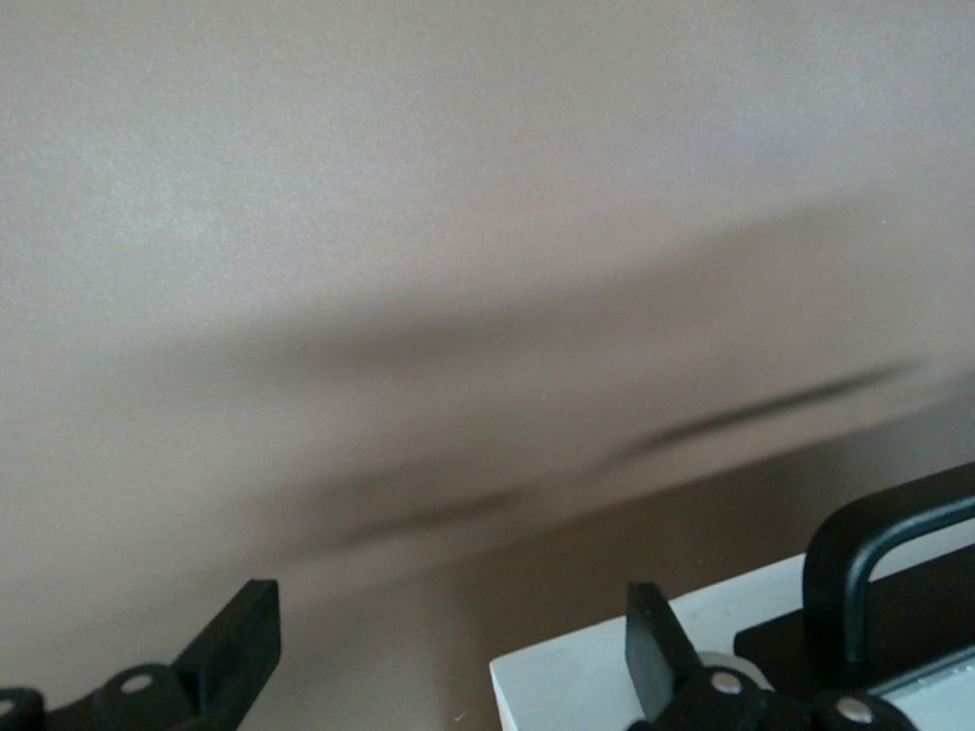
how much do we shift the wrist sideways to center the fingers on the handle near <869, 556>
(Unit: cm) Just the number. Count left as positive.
-10.1
